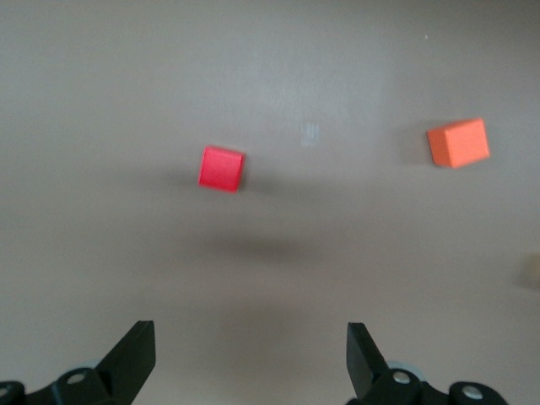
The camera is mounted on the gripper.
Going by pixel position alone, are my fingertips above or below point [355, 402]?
above

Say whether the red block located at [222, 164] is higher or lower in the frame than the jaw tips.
higher

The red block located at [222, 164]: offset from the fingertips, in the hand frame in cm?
5.5 to the left, 9.2 up and 26.8 forward

